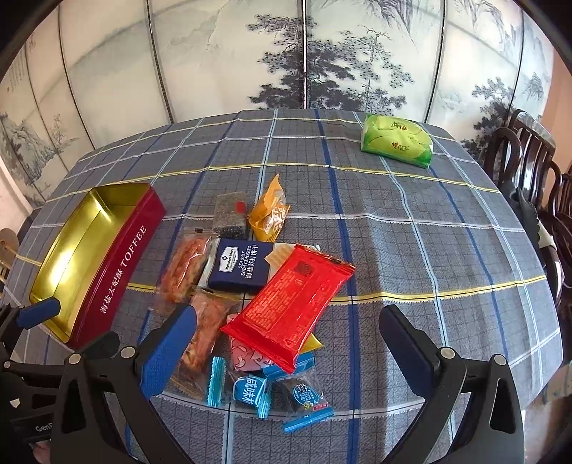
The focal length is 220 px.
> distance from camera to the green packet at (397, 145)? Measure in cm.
approximately 32.2 cm
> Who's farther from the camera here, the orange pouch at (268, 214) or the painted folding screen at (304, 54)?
the painted folding screen
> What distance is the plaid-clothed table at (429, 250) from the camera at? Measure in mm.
approximately 232 mm
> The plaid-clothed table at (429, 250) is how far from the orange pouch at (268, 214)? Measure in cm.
approximately 20.0 cm
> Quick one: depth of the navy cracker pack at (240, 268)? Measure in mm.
approximately 209 mm
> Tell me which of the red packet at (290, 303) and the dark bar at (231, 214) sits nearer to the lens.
the red packet
